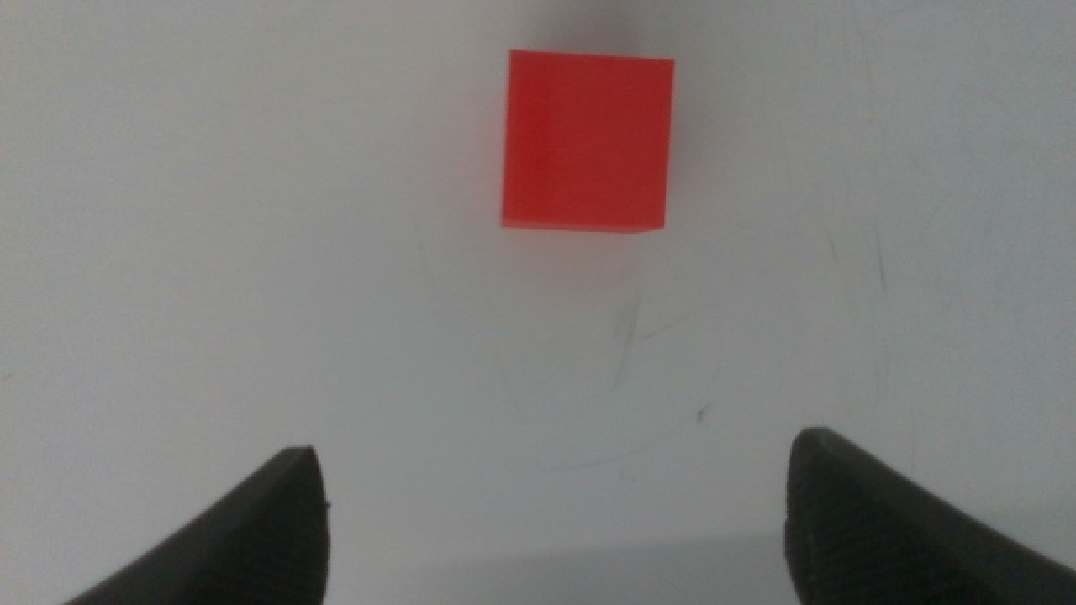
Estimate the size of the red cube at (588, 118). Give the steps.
Real span: about 4.8 cm
Edges: (583, 228), (592, 55)
Span in pixels = sqrt((592 - 583)^2 + (228 - 55)^2) = 173 px
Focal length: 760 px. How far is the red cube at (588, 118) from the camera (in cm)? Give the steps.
Depth = focal length * real span / span in pixels = 760 * 4.8 / 173 = 21.1 cm
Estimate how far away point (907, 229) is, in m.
0.279
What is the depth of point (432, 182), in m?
0.268
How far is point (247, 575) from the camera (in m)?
0.091
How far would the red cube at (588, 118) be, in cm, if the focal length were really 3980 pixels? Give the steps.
Depth = focal length * real span / span in pixels = 3980 * 4.8 / 173 = 110.4 cm
